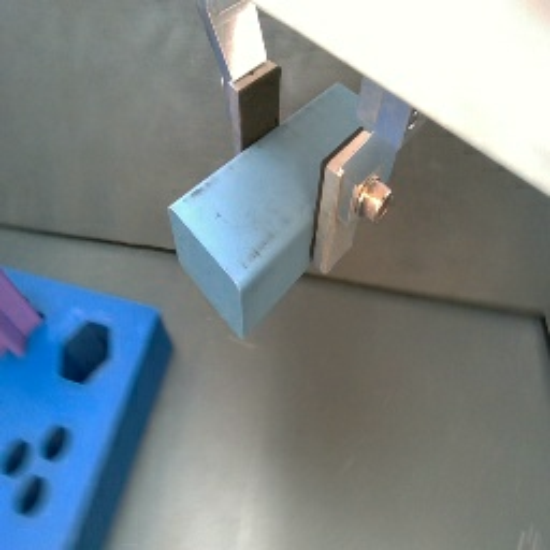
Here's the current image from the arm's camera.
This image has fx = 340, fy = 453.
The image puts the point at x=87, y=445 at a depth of 23.5cm.
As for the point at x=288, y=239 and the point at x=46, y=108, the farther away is the point at x=46, y=108.
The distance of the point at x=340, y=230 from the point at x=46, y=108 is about 38.5cm.
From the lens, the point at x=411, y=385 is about 29.8cm away.
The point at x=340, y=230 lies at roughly 13.0cm from the camera.
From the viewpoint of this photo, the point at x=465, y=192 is 30.7cm away.
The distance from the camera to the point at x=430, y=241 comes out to 32.1cm.
